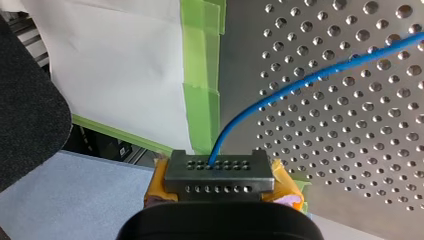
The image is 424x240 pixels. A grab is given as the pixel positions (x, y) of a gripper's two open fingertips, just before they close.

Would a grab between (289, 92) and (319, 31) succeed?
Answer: Yes

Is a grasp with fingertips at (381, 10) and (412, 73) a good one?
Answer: No

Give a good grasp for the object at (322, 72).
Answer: [[320, 98], [338, 28]]

